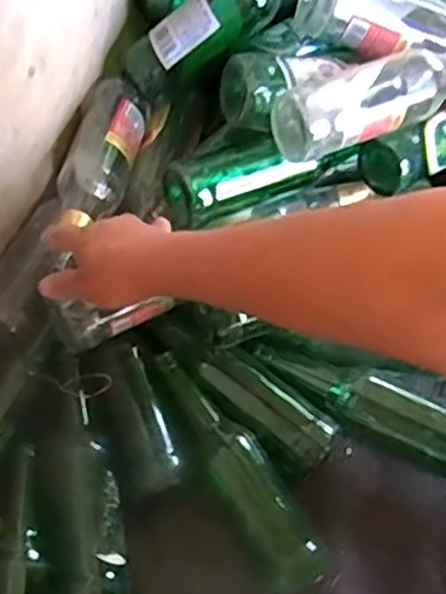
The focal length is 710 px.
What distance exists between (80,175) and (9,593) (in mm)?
443

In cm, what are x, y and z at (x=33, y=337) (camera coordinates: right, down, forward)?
(-19.6, 4.3, 72.1)

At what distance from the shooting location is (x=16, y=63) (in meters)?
0.678

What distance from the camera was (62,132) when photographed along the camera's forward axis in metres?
0.809

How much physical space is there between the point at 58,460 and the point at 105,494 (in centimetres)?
6.1

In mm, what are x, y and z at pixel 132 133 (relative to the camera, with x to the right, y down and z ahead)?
(-99, -171, 787)

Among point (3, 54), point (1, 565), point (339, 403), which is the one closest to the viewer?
point (1, 565)

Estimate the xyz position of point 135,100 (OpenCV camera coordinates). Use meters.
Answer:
(-0.095, -0.206, 0.797)

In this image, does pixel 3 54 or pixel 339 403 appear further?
pixel 339 403

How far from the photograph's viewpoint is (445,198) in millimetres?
393

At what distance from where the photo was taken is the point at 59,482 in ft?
2.160

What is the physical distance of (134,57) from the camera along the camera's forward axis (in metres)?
0.793

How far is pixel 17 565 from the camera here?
600 mm

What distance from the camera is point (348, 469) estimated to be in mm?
734

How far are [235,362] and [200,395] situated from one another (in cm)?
5.1

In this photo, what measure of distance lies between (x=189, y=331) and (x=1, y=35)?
0.322 metres

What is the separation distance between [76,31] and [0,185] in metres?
0.175

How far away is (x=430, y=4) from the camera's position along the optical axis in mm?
796

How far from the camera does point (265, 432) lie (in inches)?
27.30

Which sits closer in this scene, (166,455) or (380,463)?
(166,455)

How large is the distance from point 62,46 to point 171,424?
391mm

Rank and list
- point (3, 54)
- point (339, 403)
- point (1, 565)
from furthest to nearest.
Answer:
point (339, 403)
point (3, 54)
point (1, 565)
